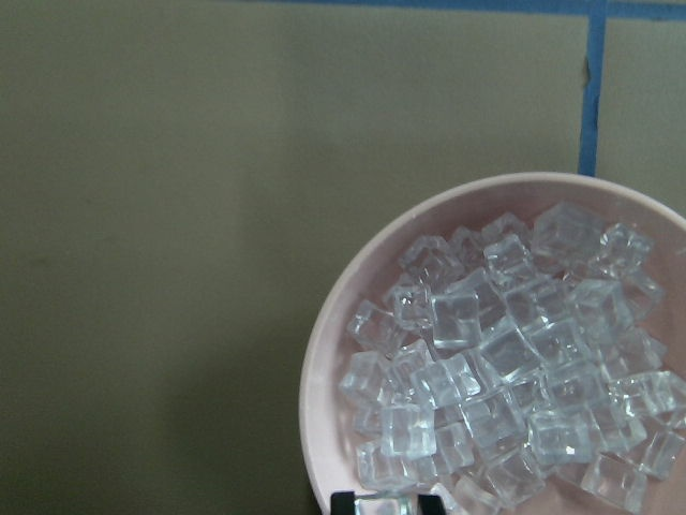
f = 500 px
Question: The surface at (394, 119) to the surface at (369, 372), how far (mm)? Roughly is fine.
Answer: 153 millimeters or so.

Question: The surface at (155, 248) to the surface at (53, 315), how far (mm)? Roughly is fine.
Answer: 80 millimeters or so.

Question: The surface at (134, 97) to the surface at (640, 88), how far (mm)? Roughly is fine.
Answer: 311 millimeters or so.

